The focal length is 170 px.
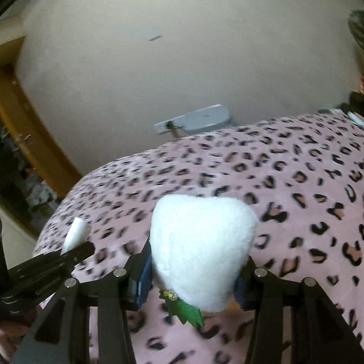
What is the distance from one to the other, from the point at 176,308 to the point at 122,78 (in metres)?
1.30

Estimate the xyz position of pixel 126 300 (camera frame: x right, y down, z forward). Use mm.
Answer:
(-25, 50, 58)

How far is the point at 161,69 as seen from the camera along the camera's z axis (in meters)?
0.94

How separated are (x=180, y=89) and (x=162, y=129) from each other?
1.139 feet

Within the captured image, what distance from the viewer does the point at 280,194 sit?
274mm

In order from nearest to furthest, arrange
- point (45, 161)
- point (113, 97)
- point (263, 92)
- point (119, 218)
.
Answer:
point (119, 218)
point (263, 92)
point (113, 97)
point (45, 161)

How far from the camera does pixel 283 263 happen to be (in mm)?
191

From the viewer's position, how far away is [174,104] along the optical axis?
110.9 centimetres

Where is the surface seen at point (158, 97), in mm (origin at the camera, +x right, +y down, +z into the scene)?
(-169, -582, 1091)

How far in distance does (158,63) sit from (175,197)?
3.709ft

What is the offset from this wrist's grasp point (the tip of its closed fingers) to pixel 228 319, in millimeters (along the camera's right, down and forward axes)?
(53, 134, 41)

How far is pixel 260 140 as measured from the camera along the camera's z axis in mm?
421

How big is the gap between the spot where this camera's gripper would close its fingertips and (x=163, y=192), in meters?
0.28

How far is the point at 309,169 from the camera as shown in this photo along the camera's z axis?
0.929 ft

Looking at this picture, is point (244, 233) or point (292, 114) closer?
point (244, 233)

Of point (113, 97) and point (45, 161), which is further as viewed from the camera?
point (45, 161)

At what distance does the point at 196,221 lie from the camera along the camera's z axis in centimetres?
8.8

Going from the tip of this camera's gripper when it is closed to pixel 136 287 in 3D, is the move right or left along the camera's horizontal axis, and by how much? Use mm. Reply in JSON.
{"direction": "left", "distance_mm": 27}

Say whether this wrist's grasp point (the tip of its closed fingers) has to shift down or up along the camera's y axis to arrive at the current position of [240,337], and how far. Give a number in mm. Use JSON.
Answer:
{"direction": "down", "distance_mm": 149}

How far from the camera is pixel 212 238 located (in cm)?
7.8

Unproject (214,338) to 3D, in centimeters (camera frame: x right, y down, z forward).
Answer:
(4.0, 20.1, 15.2)

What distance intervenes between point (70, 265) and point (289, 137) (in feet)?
1.69

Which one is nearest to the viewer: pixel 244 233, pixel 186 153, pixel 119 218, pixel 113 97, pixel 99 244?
pixel 244 233

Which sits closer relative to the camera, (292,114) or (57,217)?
(57,217)

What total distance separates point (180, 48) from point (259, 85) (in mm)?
545

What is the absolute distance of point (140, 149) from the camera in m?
1.43

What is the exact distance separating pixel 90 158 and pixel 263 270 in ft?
6.00
